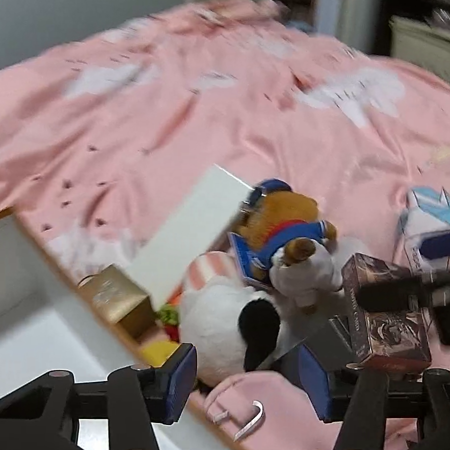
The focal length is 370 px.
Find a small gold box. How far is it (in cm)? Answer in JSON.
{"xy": [121, 302], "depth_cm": 31.2}
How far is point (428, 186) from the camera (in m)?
0.311
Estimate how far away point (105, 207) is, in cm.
41.2
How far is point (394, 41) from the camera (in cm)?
175.0
